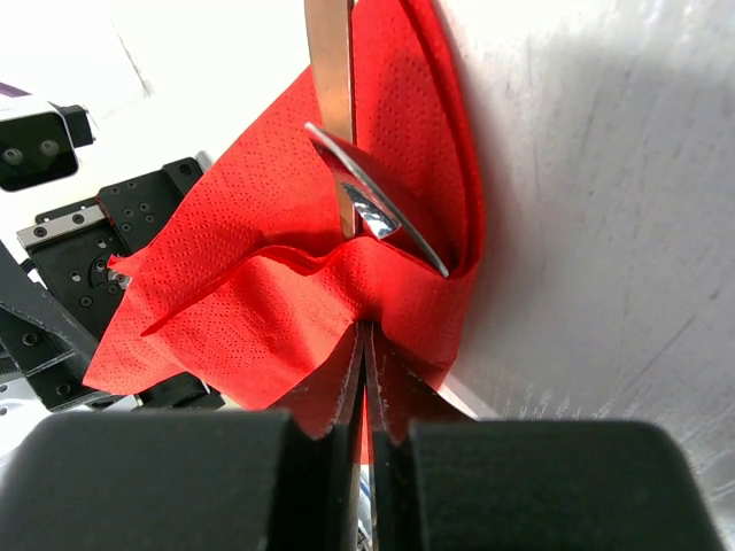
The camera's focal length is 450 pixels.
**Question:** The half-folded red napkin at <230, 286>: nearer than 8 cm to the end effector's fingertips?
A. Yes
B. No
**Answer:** A

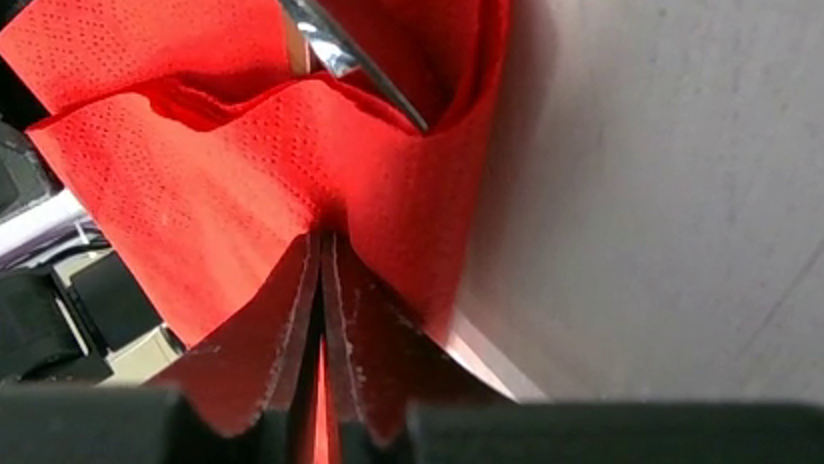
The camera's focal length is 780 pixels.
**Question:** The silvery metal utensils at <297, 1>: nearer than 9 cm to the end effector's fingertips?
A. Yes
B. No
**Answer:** A

